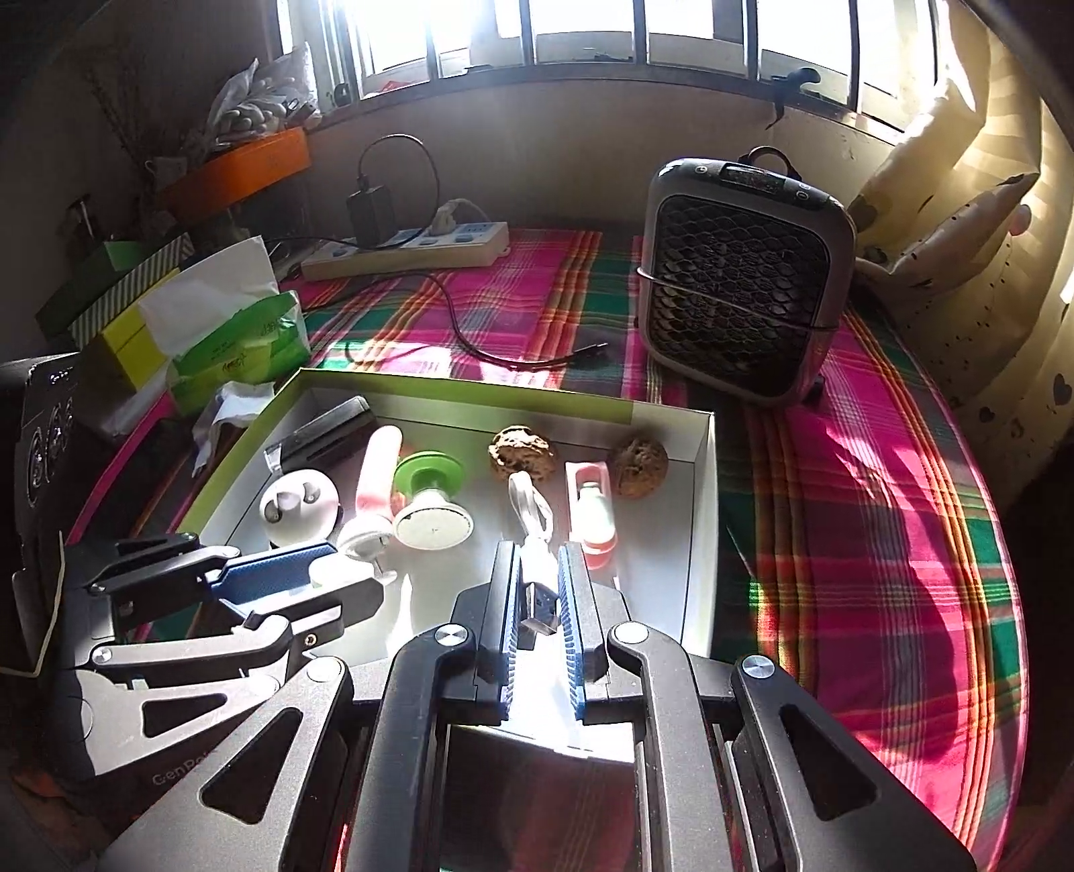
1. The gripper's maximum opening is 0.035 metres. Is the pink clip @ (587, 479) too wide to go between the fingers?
no
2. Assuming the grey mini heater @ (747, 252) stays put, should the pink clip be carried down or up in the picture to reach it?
up
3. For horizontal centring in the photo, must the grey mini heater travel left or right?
left
